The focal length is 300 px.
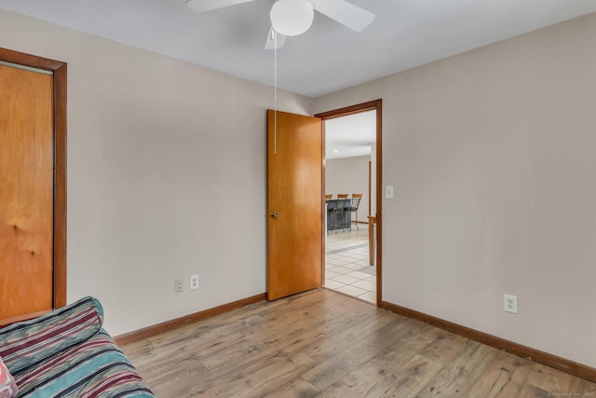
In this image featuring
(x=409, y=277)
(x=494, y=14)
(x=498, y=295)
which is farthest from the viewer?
(x=409, y=277)

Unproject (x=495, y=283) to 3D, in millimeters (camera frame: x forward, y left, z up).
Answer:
(2205, -1469, -629)

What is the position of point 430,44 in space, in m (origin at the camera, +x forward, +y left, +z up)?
(2.21, -0.99, 1.15)

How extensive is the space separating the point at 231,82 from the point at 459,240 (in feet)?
8.01

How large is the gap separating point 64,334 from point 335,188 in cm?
973

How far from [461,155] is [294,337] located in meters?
1.96

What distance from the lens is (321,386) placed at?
177 centimetres

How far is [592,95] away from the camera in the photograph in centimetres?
181

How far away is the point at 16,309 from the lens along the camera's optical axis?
1859mm

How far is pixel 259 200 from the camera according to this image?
3.06 metres

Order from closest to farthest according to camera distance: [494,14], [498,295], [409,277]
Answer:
[494,14] < [498,295] < [409,277]

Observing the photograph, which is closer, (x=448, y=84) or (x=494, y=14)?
(x=494, y=14)

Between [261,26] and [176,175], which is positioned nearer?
[261,26]

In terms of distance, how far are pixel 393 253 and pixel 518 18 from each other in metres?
1.98

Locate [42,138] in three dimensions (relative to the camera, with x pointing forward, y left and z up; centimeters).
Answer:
(191, 165, 39)

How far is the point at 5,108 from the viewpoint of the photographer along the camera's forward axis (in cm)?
179

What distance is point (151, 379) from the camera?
1822mm

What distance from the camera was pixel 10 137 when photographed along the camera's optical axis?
5.93ft

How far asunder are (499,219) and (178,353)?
2.52 metres

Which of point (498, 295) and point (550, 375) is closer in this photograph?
point (550, 375)

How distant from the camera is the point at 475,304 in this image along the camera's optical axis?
2.30 metres

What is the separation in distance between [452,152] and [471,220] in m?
0.56

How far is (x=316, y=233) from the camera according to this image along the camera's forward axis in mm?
3514
